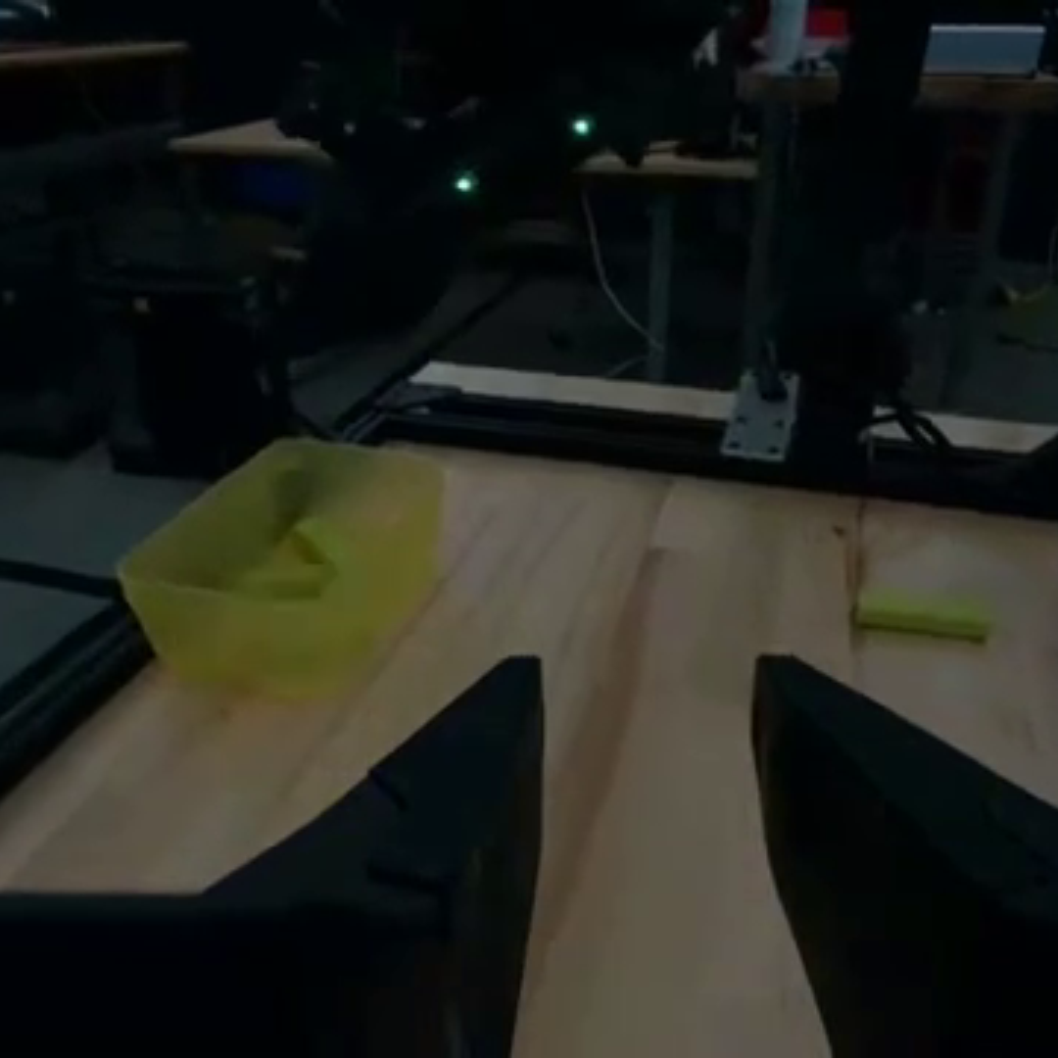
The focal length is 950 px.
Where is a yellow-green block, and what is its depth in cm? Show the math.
Pixel: (950, 618)
Edge pixels: (857, 607), (991, 624)
Apparent span = √((991 - 857)² + (624 - 607)²) = 135 px
Real span ≈ 7.8 cm
Distance from the camera = focal length × real span / apparent span = 950 × 7.8 / 135 = 54.9 cm
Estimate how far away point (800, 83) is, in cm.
224.2
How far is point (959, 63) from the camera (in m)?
2.16
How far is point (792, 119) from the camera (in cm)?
234.2
